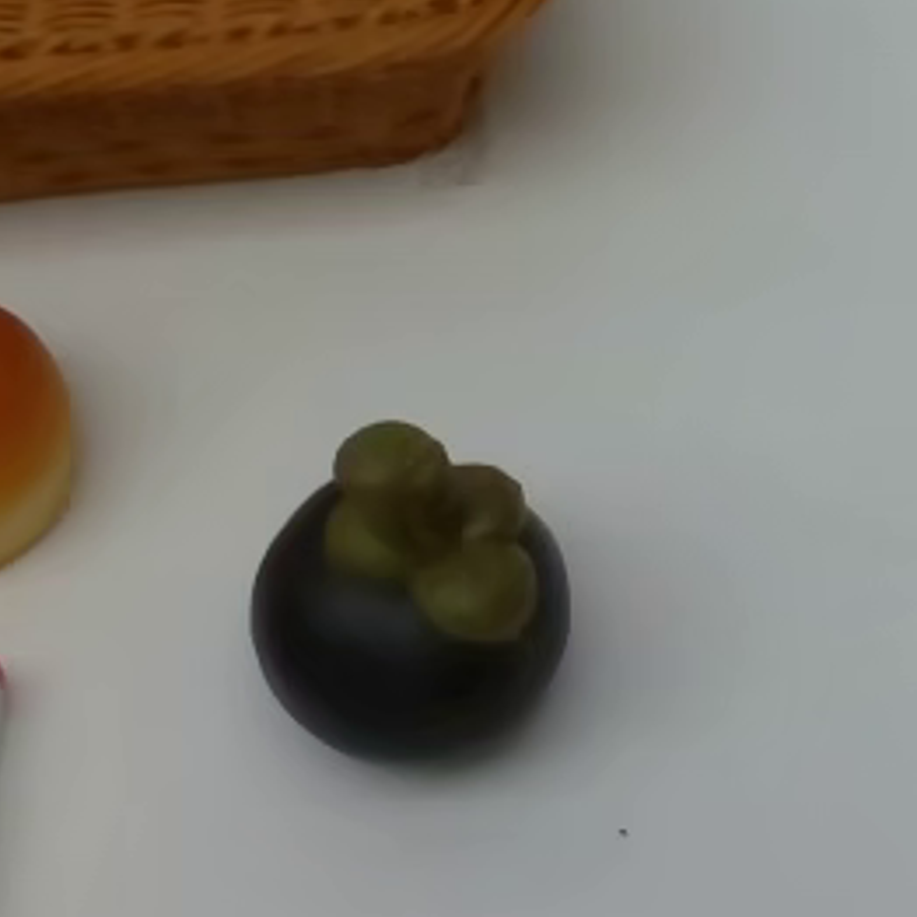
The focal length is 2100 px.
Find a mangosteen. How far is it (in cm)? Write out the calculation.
Location: (407, 603)
Edges: (339, 748), (486, 466)
Size in pixels = √((486 - 339)² + (748 - 466)²) = 318 px
True size ≈ 6.3 cm
Distance from the camera = focal length × true size / size in pixels = 2100 × 6.3 / 318 = 41.6 cm
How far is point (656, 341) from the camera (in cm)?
52.7
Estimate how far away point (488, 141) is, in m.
0.587
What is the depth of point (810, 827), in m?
0.426
